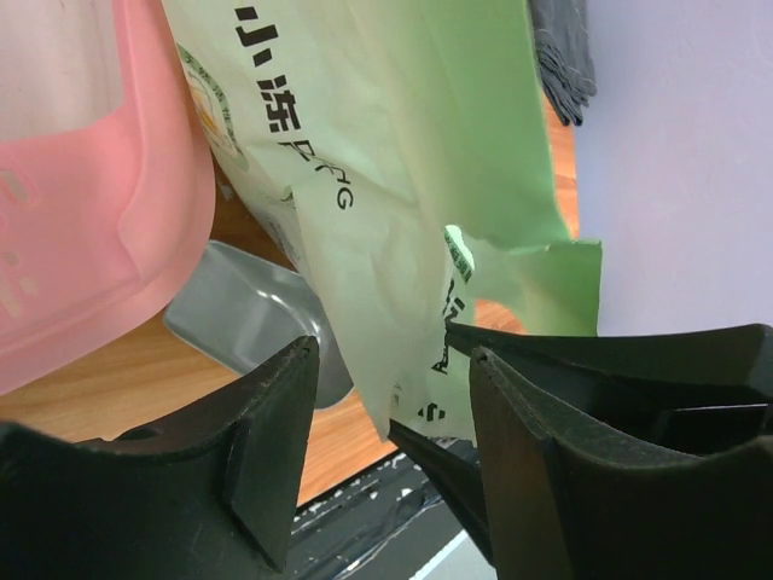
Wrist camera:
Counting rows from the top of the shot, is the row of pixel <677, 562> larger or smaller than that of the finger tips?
larger

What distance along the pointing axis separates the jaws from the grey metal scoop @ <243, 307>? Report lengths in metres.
0.102

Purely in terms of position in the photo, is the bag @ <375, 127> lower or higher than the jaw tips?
higher

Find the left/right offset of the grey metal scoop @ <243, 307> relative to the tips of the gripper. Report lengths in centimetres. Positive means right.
-9.7

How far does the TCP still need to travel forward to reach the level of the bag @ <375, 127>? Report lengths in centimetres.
5.8

